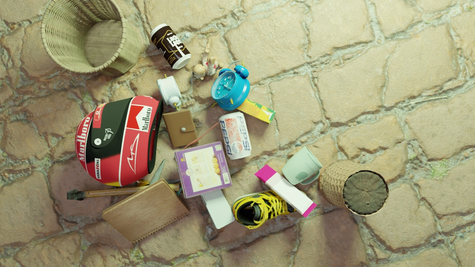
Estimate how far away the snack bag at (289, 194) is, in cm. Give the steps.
Edge pixels: (260, 168), (311, 211)
Actual span ≈ 19.9 cm
Span in the image = √((311 - 260)² + (211 - 168)²) = 67 px
Focal length ≈ 340 px
Distance from the camera = focal length × actual span / span in the image = 340 × 19.9 / 67 = 101.0 cm
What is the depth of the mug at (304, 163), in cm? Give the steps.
Edge pixels: (288, 181), (316, 157)
Actual span ≈ 11.1 cm
Span in the image = √((316 - 288)² + (181 - 157)²) = 37 px
Distance from the camera = focal length × actual span / span in the image = 340 × 11.1 / 37 = 102.0 cm
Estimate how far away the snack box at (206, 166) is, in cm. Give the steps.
Edge pixels: (179, 174), (227, 163)
Actual span ≈ 14.8 cm
Span in the image = √((227 - 179)² + (174 - 163)²) = 49 px
Distance from the camera = focal length × actual span / span in the image = 340 × 14.8 / 49 = 102.7 cm
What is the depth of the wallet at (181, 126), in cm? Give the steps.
Edge pixels: (175, 111), (185, 145)
Actual span ≈ 11.1 cm
Span in the image = √((185 - 175)² + (145 - 111)²) = 35 px
Distance from the camera = focal length × actual span / span in the image = 340 × 11.1 / 35 = 107.8 cm
